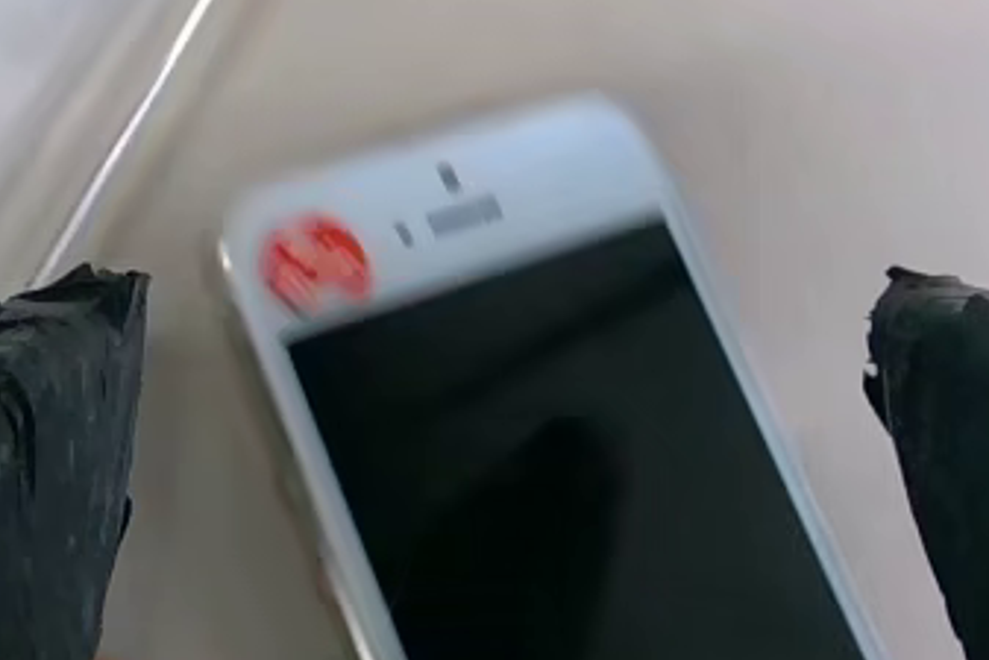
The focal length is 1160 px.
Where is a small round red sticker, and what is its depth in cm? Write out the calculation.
Location: (315, 259)
Opposite edges: (261, 272), (362, 252)
Span in pixels = sqrt((362 - 261)^2 + (272 - 252)^2) = 103 px
True span ≈ 1.1 cm
Depth = focal length * true span / span in pixels = 1160 * 1.1 / 103 = 12.4 cm
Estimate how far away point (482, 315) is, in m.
0.125
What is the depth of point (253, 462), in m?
0.112
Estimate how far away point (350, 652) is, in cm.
10.7
